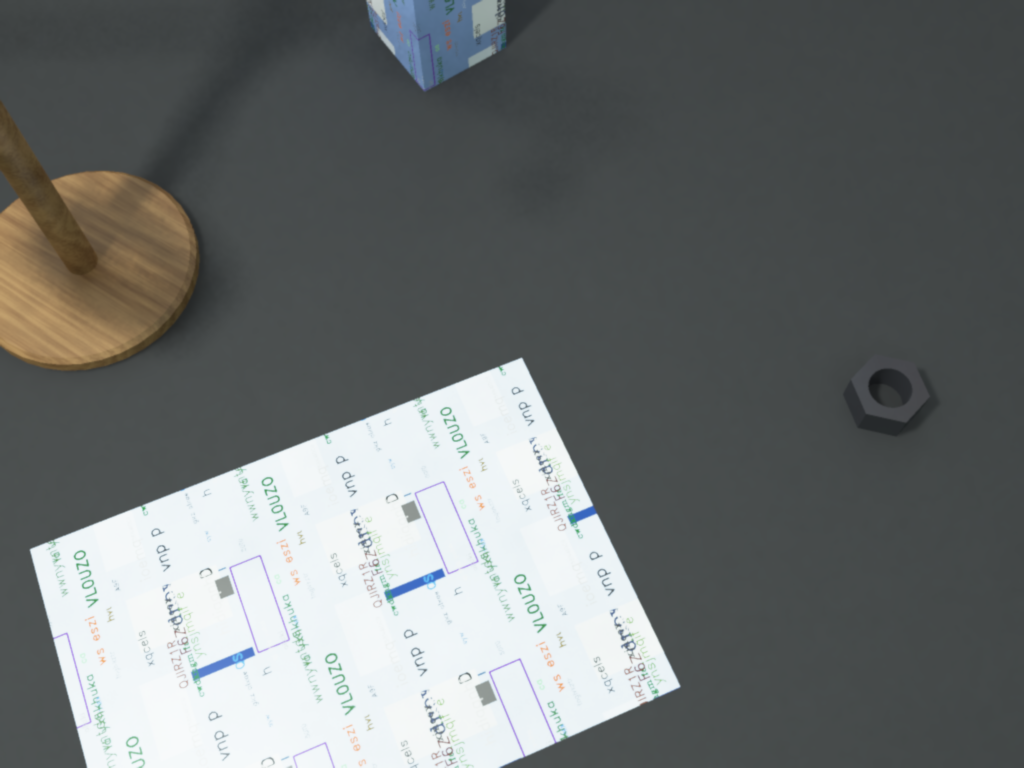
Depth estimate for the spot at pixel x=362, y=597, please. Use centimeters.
65.7 cm

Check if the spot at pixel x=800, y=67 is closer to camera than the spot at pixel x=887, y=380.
no

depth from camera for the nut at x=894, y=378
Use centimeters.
69.6 cm

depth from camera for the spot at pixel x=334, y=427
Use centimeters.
70.1 cm

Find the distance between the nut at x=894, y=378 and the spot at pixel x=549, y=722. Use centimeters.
27.7 cm

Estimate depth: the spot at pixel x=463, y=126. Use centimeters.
79.2 cm

